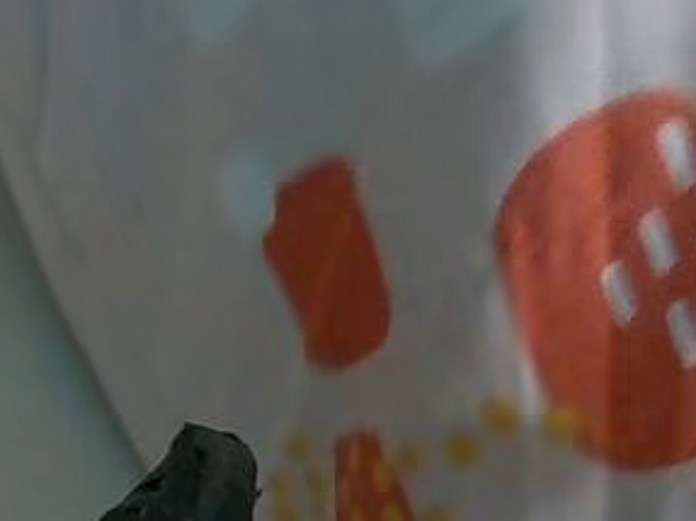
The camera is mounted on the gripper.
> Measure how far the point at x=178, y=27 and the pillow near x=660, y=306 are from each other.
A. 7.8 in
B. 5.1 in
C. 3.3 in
C.
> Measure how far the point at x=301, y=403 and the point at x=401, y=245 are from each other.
1.4 in
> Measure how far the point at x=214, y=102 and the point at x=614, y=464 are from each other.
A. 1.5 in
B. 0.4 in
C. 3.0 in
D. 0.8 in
C.
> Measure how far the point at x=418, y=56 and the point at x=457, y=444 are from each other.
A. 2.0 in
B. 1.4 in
A.
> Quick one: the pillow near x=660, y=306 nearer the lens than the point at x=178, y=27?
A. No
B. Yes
B.
